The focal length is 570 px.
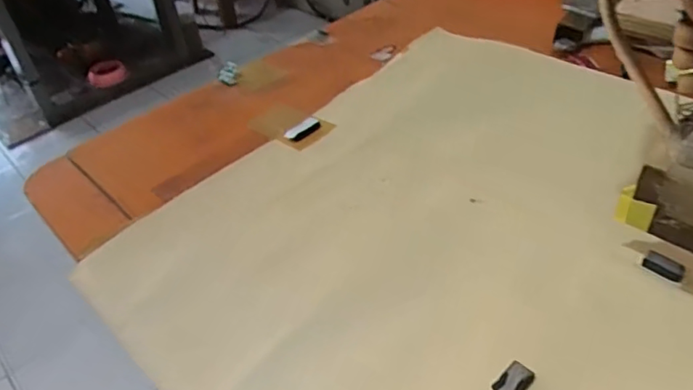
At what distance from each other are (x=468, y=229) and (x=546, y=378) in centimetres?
12.8

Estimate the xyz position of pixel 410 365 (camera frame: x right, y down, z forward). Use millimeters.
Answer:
(37, 100, 332)

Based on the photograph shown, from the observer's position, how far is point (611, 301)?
35.4cm

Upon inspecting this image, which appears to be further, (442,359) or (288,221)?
(288,221)

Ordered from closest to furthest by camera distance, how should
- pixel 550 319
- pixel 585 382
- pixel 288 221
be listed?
pixel 585 382, pixel 550 319, pixel 288 221

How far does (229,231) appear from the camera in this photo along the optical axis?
1.438ft

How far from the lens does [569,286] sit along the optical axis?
1.208 ft

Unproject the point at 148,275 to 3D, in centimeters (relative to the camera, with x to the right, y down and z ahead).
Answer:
(-14.6, 5.9, 41.9)

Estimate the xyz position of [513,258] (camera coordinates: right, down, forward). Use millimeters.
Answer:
(115, 44, 390)

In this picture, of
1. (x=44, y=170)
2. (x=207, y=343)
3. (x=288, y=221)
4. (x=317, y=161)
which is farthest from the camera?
(x=44, y=170)

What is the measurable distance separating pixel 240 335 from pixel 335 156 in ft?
0.628

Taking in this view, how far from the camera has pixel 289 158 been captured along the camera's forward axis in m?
0.510

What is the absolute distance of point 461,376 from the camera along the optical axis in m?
0.321

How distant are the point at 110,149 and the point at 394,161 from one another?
0.888ft

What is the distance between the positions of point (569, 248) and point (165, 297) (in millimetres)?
289

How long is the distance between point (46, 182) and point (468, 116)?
1.420ft

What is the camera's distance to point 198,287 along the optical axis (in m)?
0.420

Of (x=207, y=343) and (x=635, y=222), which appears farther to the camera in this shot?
(x=207, y=343)

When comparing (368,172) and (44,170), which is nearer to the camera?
(368,172)

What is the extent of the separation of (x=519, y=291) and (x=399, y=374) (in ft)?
0.327

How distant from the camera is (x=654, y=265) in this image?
368 mm

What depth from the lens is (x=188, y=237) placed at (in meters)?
0.437

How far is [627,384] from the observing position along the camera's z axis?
308mm
